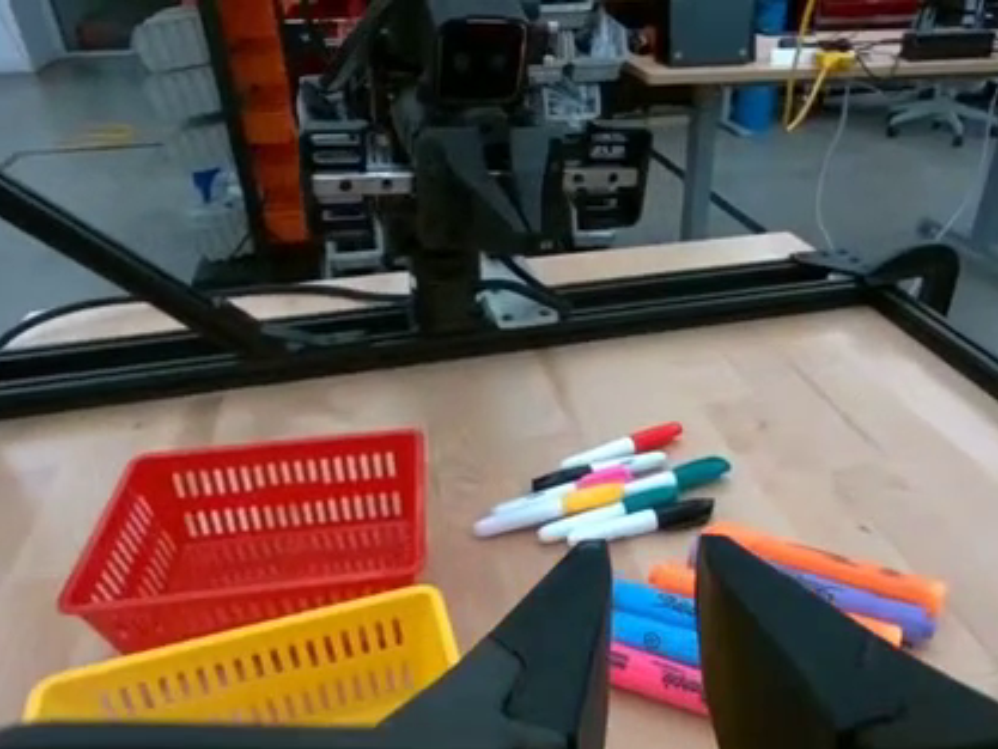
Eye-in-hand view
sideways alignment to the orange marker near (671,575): Right 3.8 cm
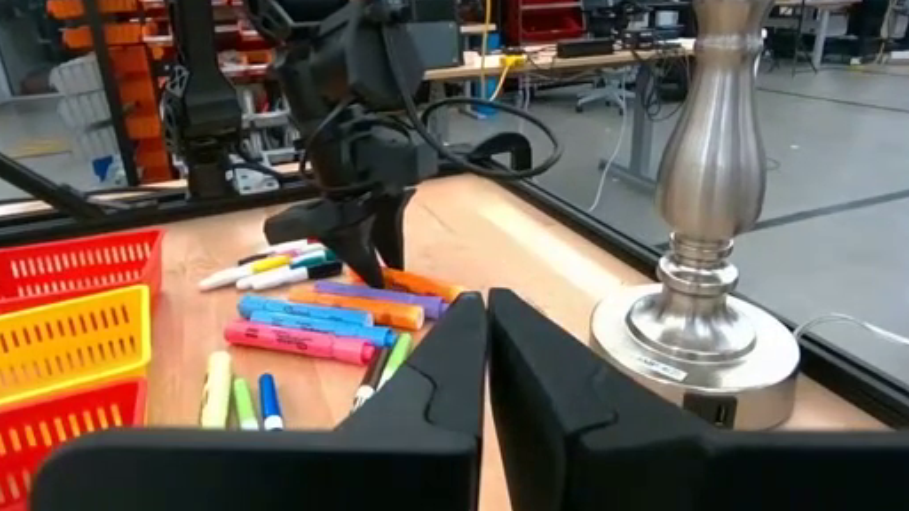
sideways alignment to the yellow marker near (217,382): Left 14.9 cm
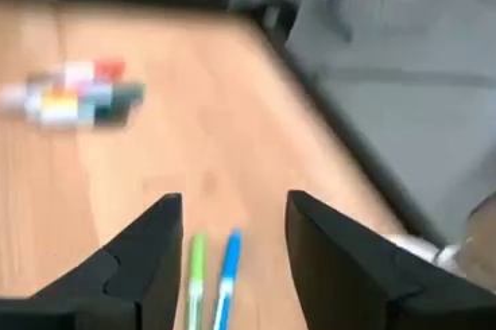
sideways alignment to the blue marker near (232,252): Right 2.4 cm
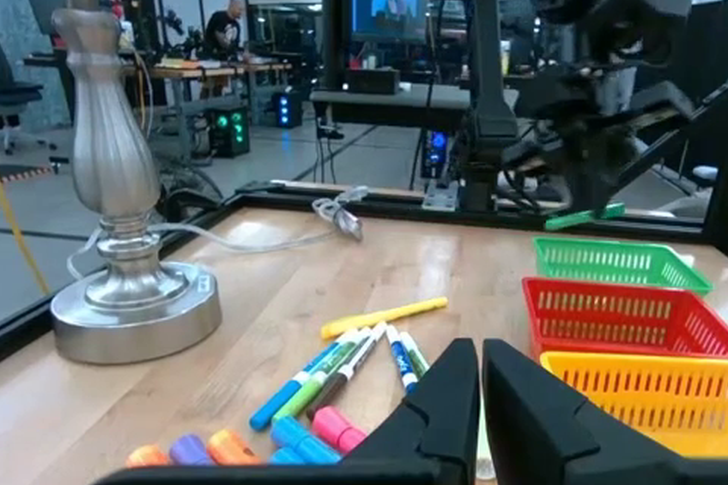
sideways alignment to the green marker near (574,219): Right 13.1 cm
